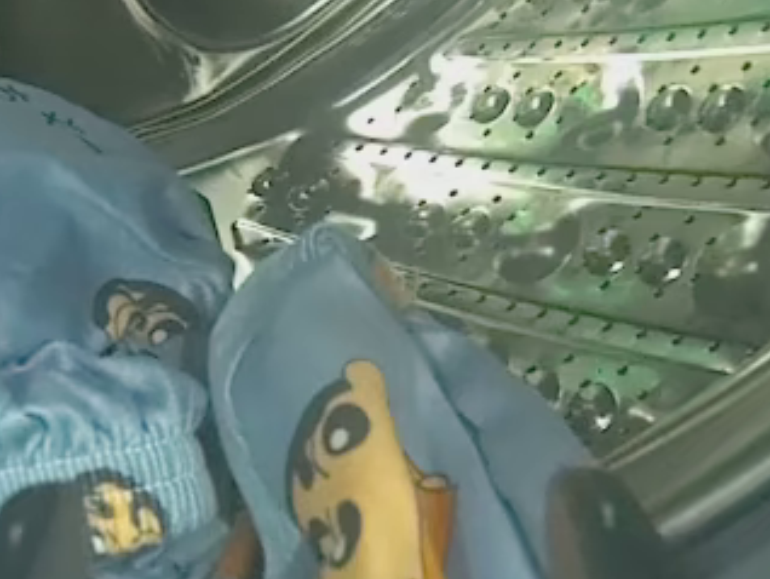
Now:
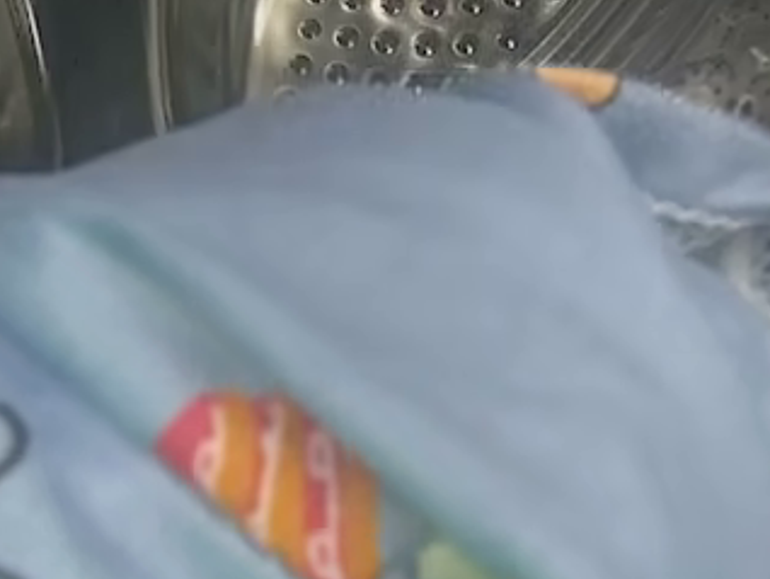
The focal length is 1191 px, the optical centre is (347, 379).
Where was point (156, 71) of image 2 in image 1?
out of view
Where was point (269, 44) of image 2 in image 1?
out of view
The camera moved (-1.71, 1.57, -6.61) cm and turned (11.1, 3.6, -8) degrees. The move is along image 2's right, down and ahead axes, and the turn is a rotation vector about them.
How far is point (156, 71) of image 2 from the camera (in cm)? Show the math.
Same point in image 1: out of view, so can't triangulate
Depth ≈ 43.6 cm
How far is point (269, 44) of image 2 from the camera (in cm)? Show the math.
Same point in image 1: out of view, so can't triangulate
Depth ≈ 44.0 cm
